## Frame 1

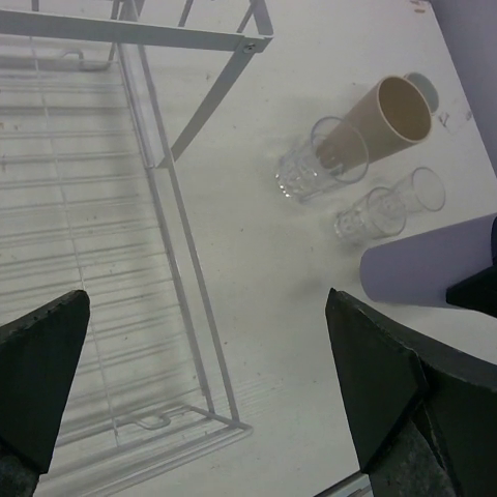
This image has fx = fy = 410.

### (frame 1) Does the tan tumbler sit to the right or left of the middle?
Right.

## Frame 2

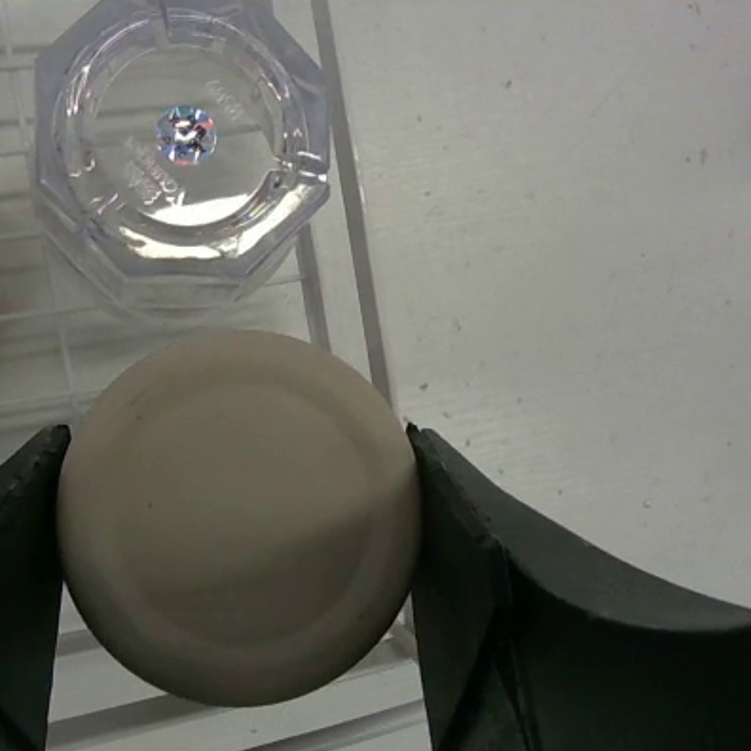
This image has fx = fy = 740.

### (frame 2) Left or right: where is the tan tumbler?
Left.

